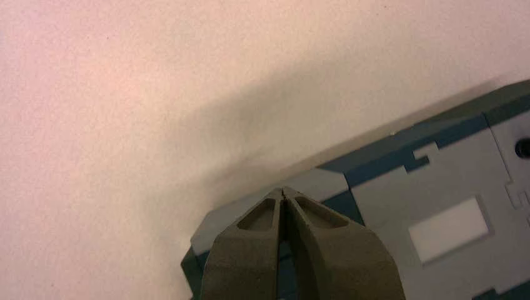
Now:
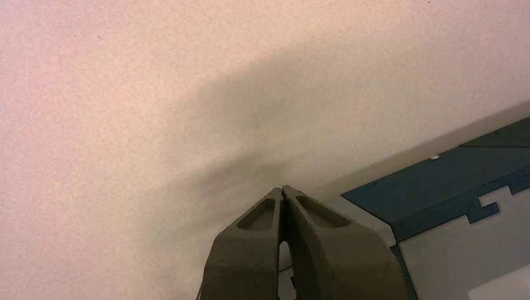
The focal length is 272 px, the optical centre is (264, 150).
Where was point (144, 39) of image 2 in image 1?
[146, 43]
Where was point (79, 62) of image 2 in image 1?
[91, 64]
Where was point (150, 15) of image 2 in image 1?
[151, 23]
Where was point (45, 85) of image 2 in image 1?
[62, 83]
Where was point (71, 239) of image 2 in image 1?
[84, 215]
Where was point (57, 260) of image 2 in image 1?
[73, 233]
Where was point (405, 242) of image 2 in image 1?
[358, 192]
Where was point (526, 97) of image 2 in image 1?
[470, 84]
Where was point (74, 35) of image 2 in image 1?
[86, 41]
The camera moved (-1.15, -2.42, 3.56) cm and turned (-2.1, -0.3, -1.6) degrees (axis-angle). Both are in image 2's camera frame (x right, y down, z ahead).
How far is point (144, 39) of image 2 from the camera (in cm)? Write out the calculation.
In image 1: (146, 43)
Lens distortion: small
Without the rotation = (146, 43) rotated by (2.1, 0.3, 1.6) degrees = (149, 28)
Shift in y = 28 - 39 = -11 px
Pixels from centre = 28 - 150 = -122 px
Depth = (focal length · move down - pixels from centre · move ahead) / shift = (272 · (-2.42) - (-122) · 3.56) / (-11) = (-658.24 - (-434.32)) / (-11) = -223.92 / (-11) = 20.4 cm
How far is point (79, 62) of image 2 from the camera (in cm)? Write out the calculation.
In image 1: (91, 64)
Lens distortion: small
Without the rotation = (91, 64) rotated by (2.1, 0.3, 1.6) degrees = (93, 48)
Shift in x = 93 - 79 = 14 px
Pixels from centre = 93 - 264 = -171 px
Depth = (focal length · move right - pixels from centre · move ahead) / shift = (272 · (-1.15) - (-171) · 3.56) / 14 = (-312.8 - (-608.76)) / 14 = 295.96 / 14 = 21.1 cm
